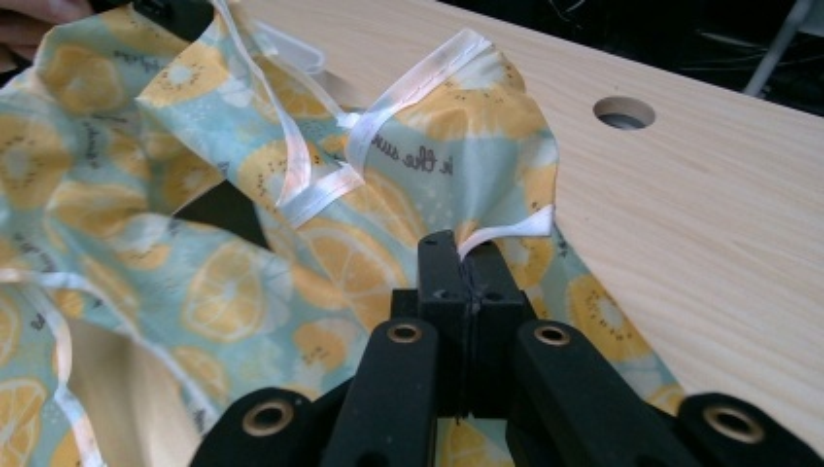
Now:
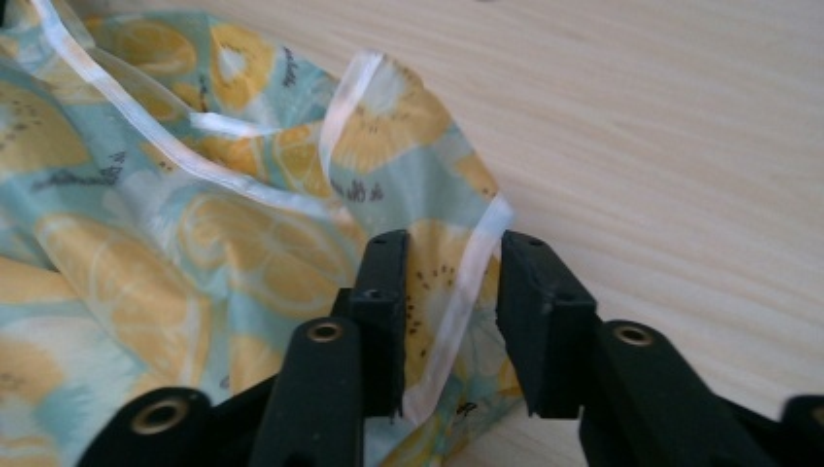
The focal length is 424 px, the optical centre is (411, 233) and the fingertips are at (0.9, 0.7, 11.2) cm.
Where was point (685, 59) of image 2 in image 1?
[801, 199]
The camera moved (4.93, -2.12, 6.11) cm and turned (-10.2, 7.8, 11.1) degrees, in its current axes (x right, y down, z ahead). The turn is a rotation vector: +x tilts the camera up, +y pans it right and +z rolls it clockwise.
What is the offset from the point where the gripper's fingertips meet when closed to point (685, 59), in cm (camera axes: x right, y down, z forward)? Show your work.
In image 1: (801, 199)
Lens distortion: small, but the parallax is too slight for a reliable depth
Depth by eye ≈ 23.6 cm
Right of the camera ≈ 15.4 cm
Down from the camera ≈ -9.8 cm
From the fingertips = (right, down, depth) - fingertips = (15.4, -9.8, 23.6) - (0.9, 0.7, 11.2) = (14.5, -10.5, 12.4) cm
Would the fingertips close on that exact spot? no
